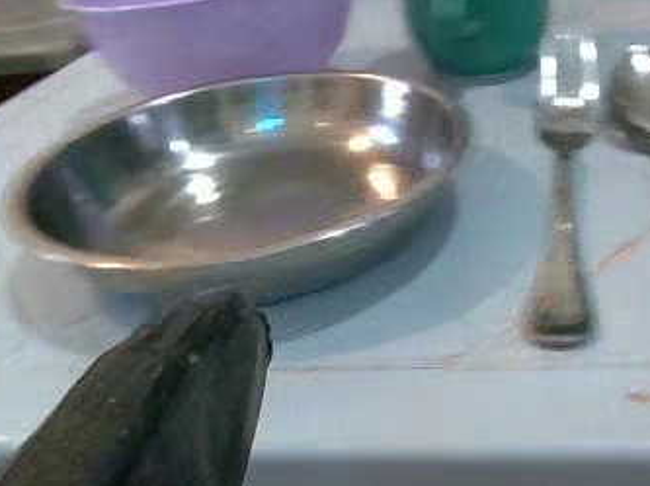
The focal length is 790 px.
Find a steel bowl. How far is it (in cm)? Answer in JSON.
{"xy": [272, 186], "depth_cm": 31.1}
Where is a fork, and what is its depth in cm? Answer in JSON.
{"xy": [567, 118], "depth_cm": 33.9}
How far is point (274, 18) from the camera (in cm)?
33.2
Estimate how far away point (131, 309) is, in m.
0.253
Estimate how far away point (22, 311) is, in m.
0.260
